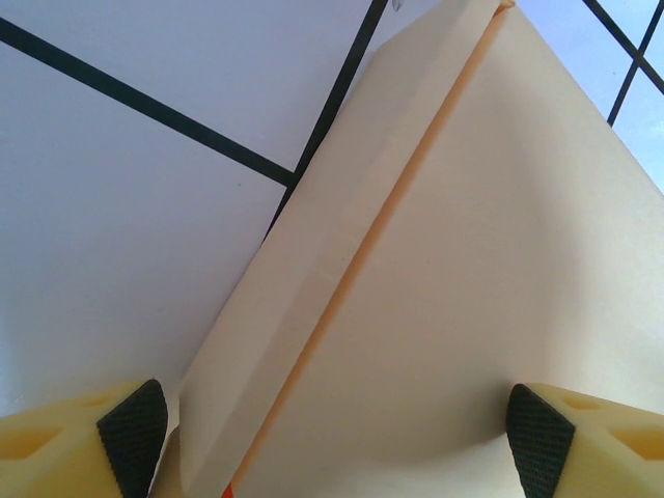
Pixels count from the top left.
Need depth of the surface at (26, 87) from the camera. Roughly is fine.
8 cm from the camera.

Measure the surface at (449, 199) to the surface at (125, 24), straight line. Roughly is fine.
About 8 cm apart.

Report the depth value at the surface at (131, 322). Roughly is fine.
About 9 cm from the camera.

